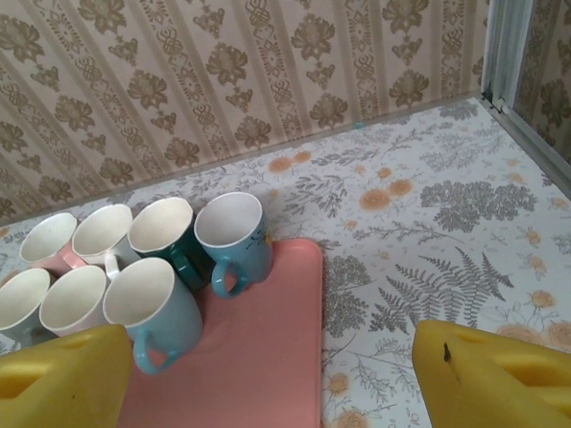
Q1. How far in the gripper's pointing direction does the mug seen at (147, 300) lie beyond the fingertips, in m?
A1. 0.256 m

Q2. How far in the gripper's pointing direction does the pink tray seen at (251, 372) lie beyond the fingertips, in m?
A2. 0.215 m

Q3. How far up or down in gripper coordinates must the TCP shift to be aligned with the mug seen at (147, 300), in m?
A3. Down by 0.205 m

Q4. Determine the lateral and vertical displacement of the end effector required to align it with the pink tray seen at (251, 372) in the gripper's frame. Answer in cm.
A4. Left by 1.6 cm / down by 27.0 cm

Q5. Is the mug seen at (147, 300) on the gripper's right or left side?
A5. Left

